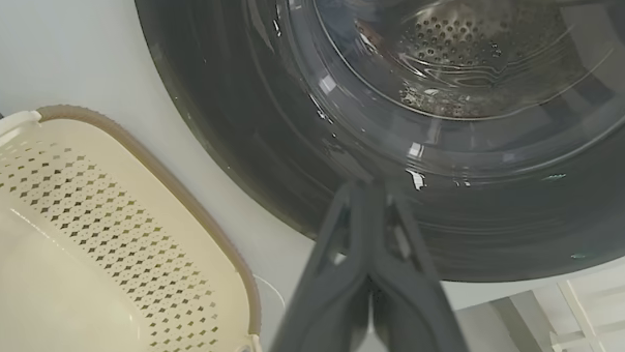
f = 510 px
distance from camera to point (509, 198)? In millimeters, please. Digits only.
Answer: 419
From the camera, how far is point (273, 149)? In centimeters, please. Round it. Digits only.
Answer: 43
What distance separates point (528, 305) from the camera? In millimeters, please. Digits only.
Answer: 1582
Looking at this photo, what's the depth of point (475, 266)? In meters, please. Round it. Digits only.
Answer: 0.44
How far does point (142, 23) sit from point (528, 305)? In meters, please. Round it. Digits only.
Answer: 1.55
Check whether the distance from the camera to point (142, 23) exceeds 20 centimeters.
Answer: yes
